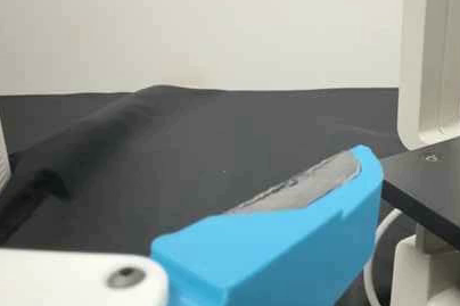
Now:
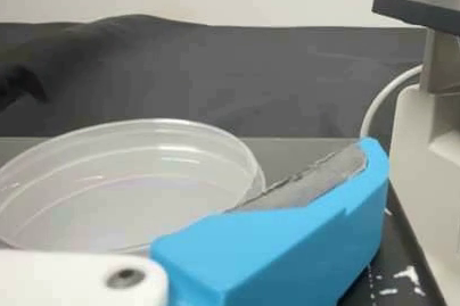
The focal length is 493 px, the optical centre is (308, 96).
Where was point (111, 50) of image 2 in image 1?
[130, 138]
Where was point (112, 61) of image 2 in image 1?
[130, 152]
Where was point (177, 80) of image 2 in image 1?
[191, 175]
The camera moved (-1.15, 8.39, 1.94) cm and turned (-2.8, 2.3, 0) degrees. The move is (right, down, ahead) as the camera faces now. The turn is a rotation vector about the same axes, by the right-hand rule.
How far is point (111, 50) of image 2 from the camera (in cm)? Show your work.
In image 1: (130, 138)
Lens distortion: small
Corrected for the turn = (130, 138) rotated by (2.8, -2.3, 0) degrees = (108, 114)
Disparity in y = 114 - 50 = 64 px
Pixels from centre = 114 - 96 = 18 px
Depth = (focal length * move down - pixels from centre * move ahead) / disparity = (493 * 8.39 - 18 * 1.94) / 64 = (4136.27 - 34.92) / 64 = 4101.35 / 64 = 64.1 cm
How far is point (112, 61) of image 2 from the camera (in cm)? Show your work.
In image 1: (130, 152)
Lens distortion: small
Corrected for the turn = (130, 152) rotated by (2.8, -2.3, 0) degrees = (108, 128)
Disparity in y = 128 - 61 = 67 px
Pixels from centre = 128 - 96 = 32 px
Depth = (focal length * move down - pixels from centre * move ahead) / disparity = (493 * 8.39 - 32 * 1.94) / 67 = (4136.27 - 62.08) / 67 = 4074.19 / 67 = 60.8 cm
